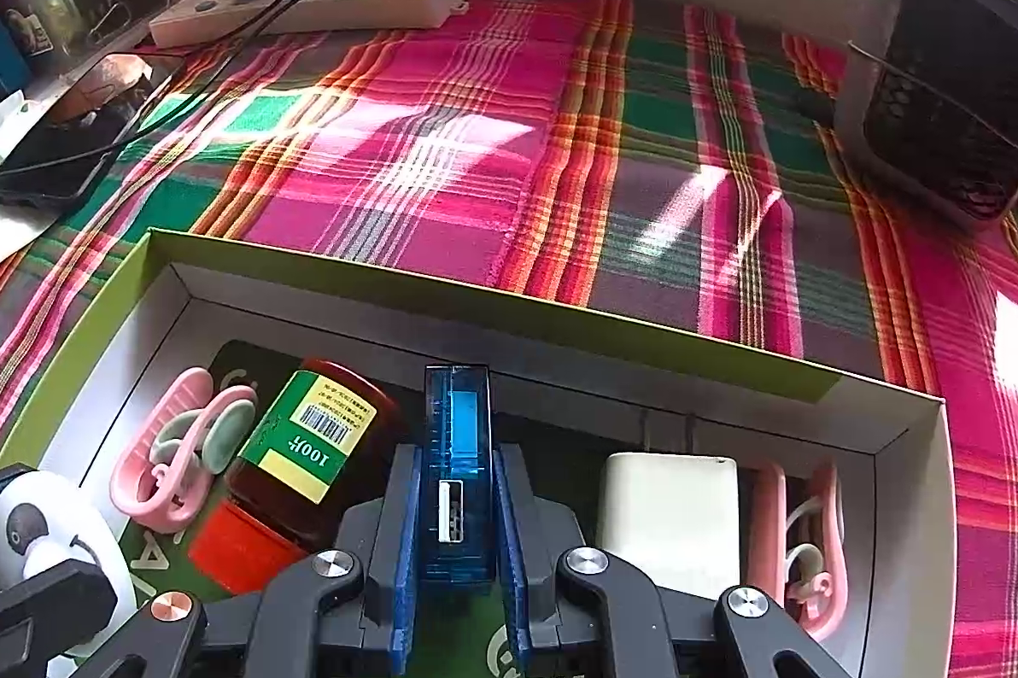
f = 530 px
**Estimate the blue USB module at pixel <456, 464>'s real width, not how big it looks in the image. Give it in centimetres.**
I'd put it at 1.5 centimetres.

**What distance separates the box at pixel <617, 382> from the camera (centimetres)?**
Somewhere near 12.7 centimetres.

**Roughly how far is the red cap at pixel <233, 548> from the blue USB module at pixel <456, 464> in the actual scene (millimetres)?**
About 51 millimetres, straight-line.

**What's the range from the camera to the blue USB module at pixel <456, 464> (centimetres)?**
Its depth is about 10.9 centimetres.

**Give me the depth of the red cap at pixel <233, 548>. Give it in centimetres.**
Depth: 9.5 centimetres.

